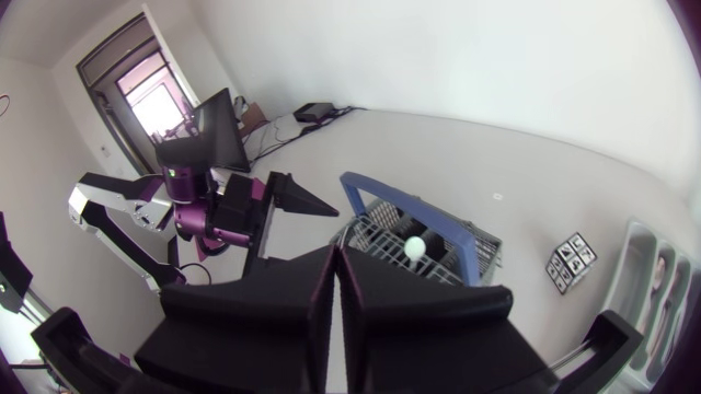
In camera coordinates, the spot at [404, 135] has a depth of 0.78 m.
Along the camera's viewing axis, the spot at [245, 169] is 1.03 m out.
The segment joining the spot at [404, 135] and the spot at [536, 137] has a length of 0.42 m.
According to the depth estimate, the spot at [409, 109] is 0.89 m from the camera.
